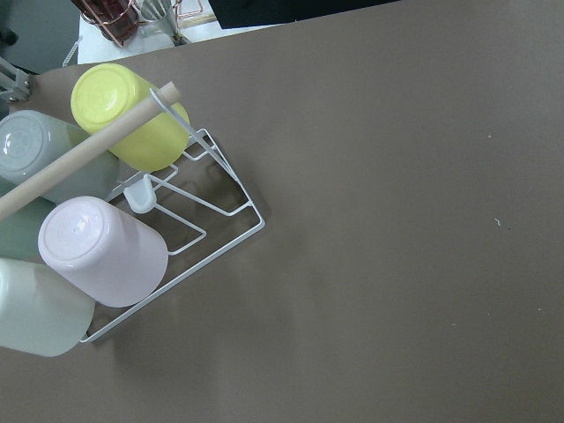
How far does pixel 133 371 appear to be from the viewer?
1.363 ft

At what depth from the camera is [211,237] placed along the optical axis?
1.421 ft

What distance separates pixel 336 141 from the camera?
0.43 meters

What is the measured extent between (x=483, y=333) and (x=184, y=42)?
50.8 centimetres

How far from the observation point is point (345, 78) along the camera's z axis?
1.474ft

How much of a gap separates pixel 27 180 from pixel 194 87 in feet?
0.80

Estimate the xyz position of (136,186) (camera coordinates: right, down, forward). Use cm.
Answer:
(-10.2, -1.9, 28.6)

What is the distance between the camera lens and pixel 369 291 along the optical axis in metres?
0.39

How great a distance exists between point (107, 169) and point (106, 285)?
0.368 feet

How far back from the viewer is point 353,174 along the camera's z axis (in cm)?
42.2

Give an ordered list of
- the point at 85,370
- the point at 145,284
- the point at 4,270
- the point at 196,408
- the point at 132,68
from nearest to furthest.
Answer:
the point at 4,270
the point at 145,284
the point at 196,408
the point at 85,370
the point at 132,68

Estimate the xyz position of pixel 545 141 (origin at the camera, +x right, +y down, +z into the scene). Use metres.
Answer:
(0.255, -0.070, 0.395)

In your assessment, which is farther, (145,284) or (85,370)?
(85,370)

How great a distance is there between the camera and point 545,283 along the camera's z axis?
1.201 ft

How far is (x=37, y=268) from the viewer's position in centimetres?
31.6

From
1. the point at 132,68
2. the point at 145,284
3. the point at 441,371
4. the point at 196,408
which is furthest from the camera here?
the point at 132,68

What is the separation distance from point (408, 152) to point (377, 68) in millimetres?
103

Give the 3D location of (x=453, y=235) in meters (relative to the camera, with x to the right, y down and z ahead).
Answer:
(0.163, 0.021, 0.390)

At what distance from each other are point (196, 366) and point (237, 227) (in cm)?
14.3

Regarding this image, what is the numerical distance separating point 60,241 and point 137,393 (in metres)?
0.21

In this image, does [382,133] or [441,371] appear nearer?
[441,371]

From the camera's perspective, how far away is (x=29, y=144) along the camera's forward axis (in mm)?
307

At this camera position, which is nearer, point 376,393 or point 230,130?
point 376,393
